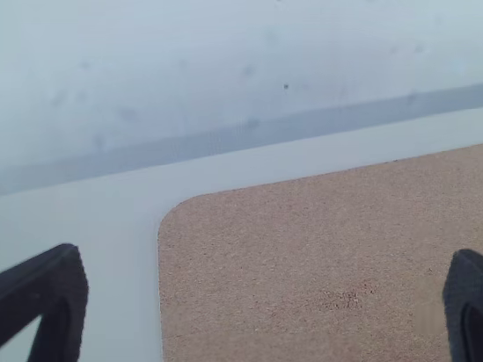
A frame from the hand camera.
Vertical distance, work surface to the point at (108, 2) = 6 centimetres
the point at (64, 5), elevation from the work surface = 8 centimetres
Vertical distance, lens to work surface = 29 centimetres
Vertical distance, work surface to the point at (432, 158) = 0 centimetres
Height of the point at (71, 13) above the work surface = 6 centimetres
